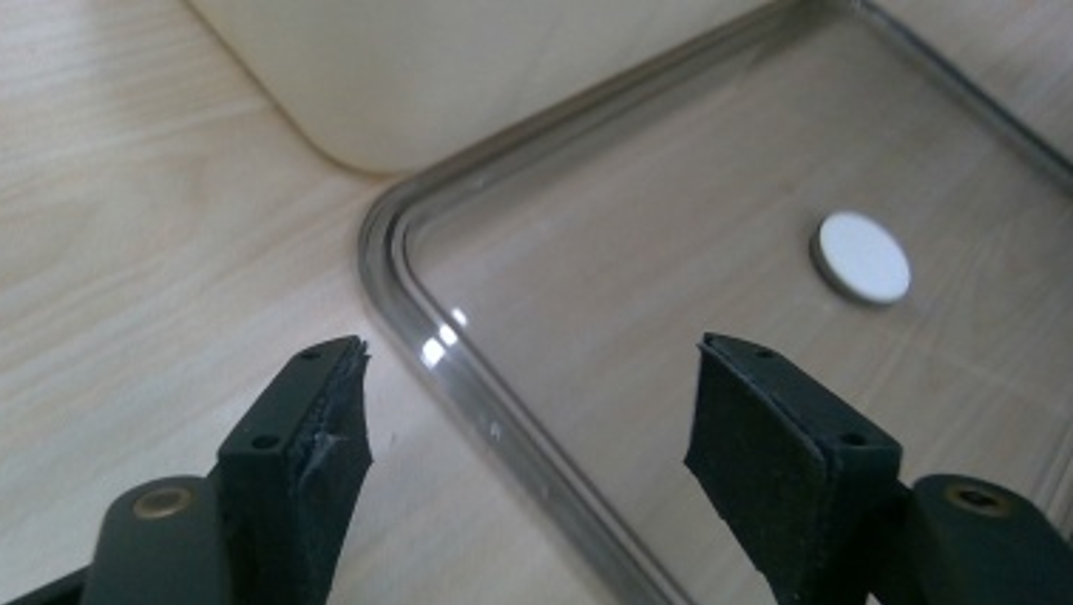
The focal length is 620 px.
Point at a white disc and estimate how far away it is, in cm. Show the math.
Location: (861, 257)
Endpoints: (821, 220), (899, 299)
Size in the image = sqrt((899 - 821)**2 + (299 - 220)**2) = 111 px
Actual size ~ 3.7 cm
Depth = focal length * actual size / size in the image = 620 * 3.7 / 111 = 20.7 cm
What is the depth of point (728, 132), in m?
0.233
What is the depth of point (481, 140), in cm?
19.5
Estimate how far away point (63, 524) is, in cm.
12.3
